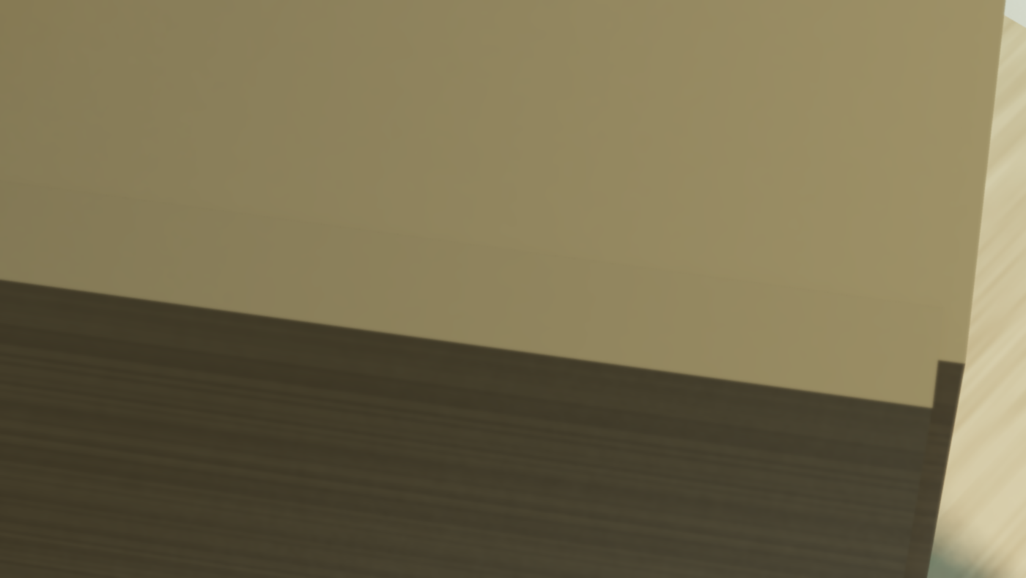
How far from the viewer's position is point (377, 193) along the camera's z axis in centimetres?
44.1

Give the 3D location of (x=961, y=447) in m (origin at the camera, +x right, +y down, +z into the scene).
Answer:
(0.145, 0.051, 1.082)

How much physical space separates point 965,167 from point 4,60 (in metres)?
0.130

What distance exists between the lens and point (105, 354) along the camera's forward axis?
1.448 ft

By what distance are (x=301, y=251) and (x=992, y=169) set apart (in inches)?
29.30

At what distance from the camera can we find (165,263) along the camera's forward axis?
0.433 meters

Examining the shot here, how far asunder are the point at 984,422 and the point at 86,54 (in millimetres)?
671

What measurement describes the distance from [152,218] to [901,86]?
102 millimetres

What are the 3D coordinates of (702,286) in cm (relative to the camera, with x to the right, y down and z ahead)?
(2.4, 0.0, 43.1)

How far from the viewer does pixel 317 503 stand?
0.461 m

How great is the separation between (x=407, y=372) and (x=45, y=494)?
67 millimetres

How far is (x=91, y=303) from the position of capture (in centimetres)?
43.3

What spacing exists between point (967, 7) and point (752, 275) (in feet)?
0.184

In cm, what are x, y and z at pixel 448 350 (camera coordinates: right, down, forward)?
(-0.8, 0.8, 42.7)

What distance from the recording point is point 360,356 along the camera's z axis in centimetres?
43.2

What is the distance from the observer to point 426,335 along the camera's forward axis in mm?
426

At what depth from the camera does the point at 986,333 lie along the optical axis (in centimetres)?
111.0

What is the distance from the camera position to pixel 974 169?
0.443 meters
